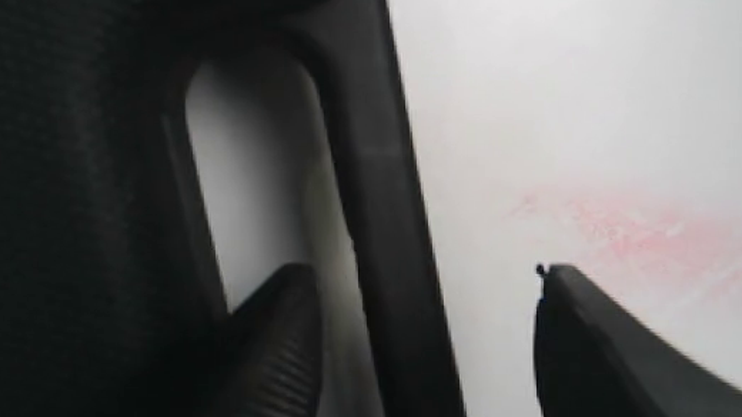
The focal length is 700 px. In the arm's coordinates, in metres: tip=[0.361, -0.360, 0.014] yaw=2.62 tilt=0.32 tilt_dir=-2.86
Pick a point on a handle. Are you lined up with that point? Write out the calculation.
Handle: pixel (393, 213)
Going straight down, the gripper lands at: (428, 347)
Gap right in the picture ~ -0.007 m
Gap up in the picture ~ 0.024 m
Picture right, in the arm's axes = (cos(yaw), sin(yaw)) = (cos(2.62), sin(2.62)) = (-0.867, 0.498)
Picture up, in the arm's axes = (-sin(yaw), cos(yaw)) = (-0.498, -0.867)
Move = gap right * picture right + gap up * picture up = -0.007 * (-0.867, 0.498) + 0.024 * (-0.498, -0.867) = (-0.006, -0.024) m
Target = tip + move = (0.361, -0.360) + (-0.006, -0.024) = (0.355, -0.384) m
Distance to move = sqrt((-0.006)**2 + (-0.024)**2) = 0.025 m
Lined up (within 0.02 m)? 0.025 >= 0.02, so no
